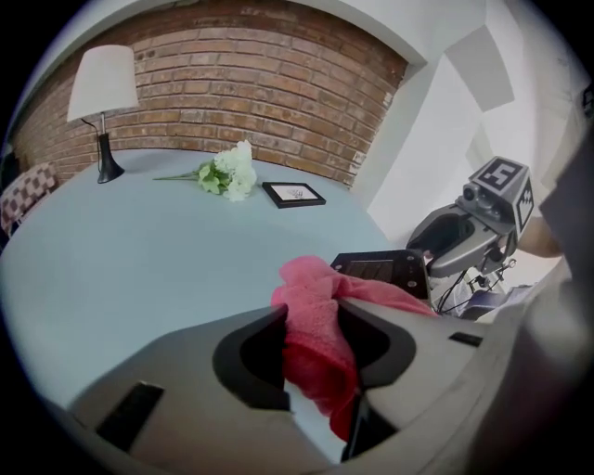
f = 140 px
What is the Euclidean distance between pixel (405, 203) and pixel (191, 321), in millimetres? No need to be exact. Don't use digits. Seven hundred eighty-eight millimetres
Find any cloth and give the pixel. (319, 333)
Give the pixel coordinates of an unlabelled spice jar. Not in the image
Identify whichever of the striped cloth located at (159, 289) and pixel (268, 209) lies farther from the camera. No striped cloth in this image
